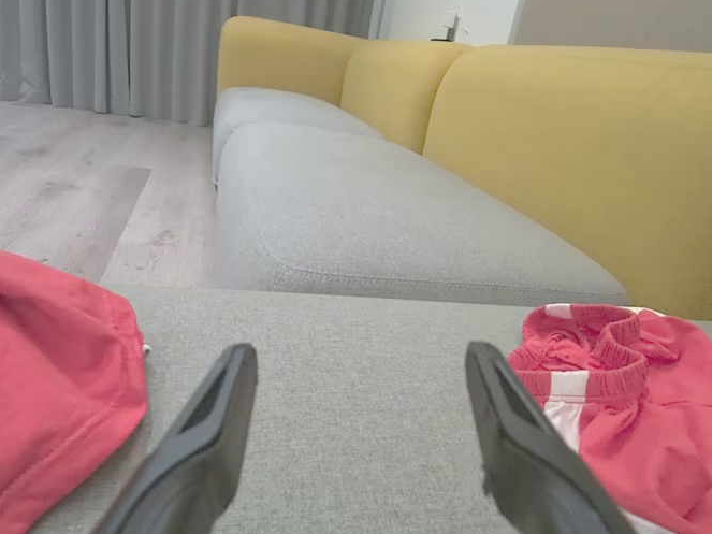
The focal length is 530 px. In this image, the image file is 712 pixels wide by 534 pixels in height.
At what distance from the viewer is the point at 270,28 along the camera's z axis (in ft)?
8.937

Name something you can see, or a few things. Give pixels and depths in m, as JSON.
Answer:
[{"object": "yellow backrest", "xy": [639, 159], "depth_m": 0.844}]

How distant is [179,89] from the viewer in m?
3.488

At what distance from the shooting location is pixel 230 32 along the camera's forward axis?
2705mm

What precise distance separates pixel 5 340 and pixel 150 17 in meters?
3.615

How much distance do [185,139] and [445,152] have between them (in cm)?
191.8

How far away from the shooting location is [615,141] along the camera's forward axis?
35.50 inches

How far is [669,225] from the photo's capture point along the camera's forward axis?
77.1 cm

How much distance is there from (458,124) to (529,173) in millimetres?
438

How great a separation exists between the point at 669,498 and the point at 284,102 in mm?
2064

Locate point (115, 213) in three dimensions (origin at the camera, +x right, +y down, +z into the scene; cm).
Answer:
(-76.3, -16.9, 168.9)

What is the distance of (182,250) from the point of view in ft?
4.890

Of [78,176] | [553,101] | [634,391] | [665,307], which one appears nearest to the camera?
[634,391]

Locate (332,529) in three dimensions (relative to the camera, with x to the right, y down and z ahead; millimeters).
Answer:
(-10, 109, 208)

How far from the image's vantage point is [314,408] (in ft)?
0.920

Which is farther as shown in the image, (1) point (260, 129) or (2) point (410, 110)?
(2) point (410, 110)

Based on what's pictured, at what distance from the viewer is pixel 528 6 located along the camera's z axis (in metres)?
1.821

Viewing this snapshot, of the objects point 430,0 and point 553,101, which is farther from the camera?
point 430,0
